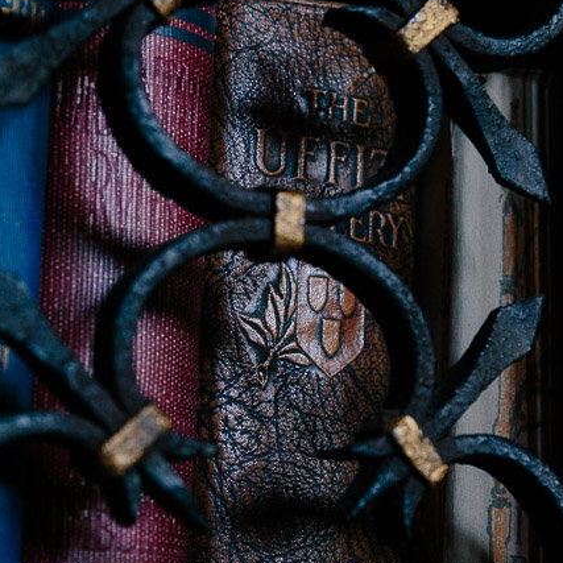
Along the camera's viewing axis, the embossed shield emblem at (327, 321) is 0.518 meters out.
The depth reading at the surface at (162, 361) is 0.476 meters.
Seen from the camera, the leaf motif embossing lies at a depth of 0.513 meters.
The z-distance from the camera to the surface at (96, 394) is 0.424 meters.
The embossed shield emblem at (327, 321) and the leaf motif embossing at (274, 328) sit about 0.015 meters from each other.
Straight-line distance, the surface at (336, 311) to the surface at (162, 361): 0.063 meters.
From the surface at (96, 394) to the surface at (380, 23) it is 0.113 meters.
